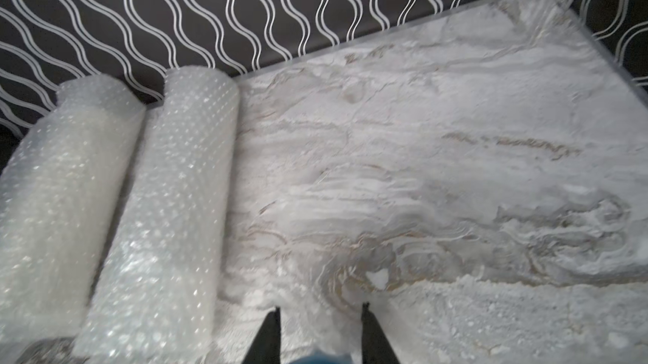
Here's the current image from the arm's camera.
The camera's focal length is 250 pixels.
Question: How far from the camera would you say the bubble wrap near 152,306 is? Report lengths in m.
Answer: The distance between the lens and the bubble wrap near 152,306 is 0.203 m.

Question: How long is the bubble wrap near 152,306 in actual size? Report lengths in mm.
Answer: Based on the photo, the length of the bubble wrap near 152,306 is estimated at 298 mm.

